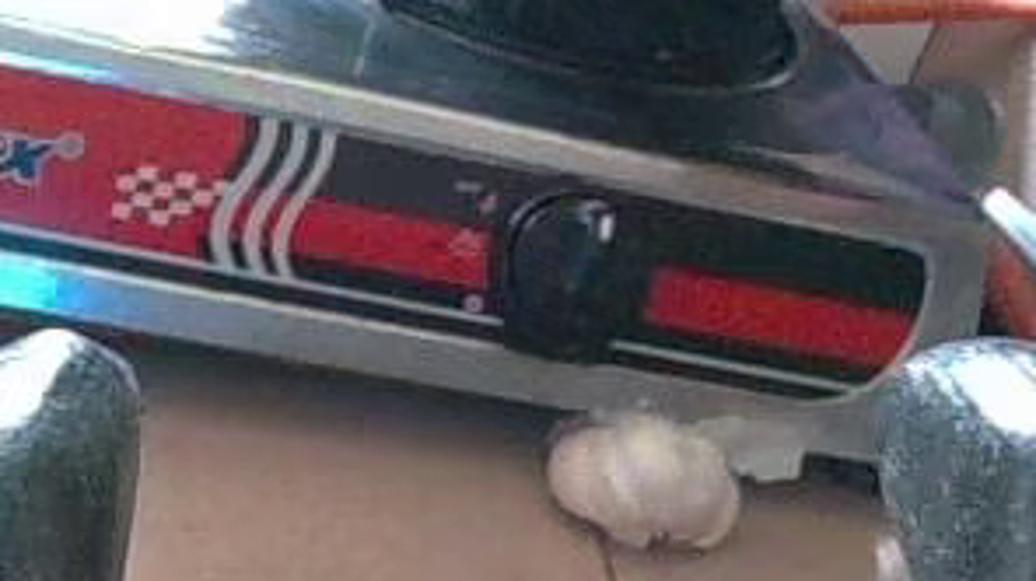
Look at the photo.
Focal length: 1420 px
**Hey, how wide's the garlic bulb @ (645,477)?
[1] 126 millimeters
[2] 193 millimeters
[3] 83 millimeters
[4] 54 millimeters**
[4]

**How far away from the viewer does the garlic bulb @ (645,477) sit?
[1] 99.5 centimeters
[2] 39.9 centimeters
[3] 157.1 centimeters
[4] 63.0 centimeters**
[2]

